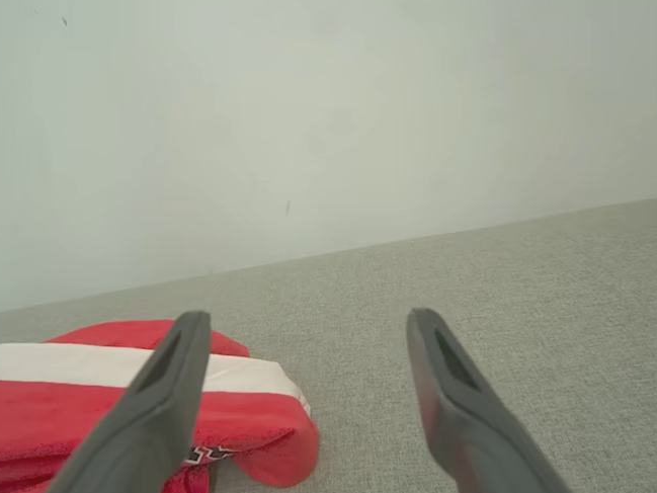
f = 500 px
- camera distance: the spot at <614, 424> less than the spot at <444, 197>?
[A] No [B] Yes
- [B]
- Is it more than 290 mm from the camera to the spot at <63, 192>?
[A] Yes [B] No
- [A]
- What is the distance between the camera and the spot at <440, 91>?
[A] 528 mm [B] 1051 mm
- [A]
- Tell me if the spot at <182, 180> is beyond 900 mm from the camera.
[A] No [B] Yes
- [A]
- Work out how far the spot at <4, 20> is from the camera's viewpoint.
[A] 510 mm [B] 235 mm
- [A]
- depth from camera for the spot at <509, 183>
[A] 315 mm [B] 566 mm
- [B]
